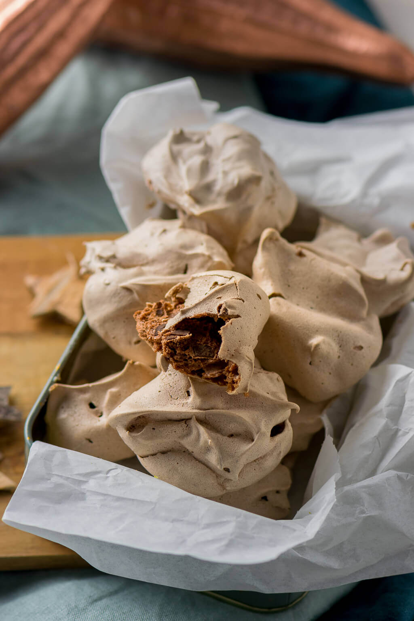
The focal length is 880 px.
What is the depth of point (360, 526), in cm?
29.7
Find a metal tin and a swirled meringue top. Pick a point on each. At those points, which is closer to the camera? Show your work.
Metal tin: pixel (39, 433), depth ≈ 33.1 cm
Swirled meringue top: pixel (207, 430), depth ≈ 29.0 cm
Compare the depths: 29.0 < 33.1
Closer: swirled meringue top
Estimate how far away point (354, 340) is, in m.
0.321
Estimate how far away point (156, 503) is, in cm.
29.0
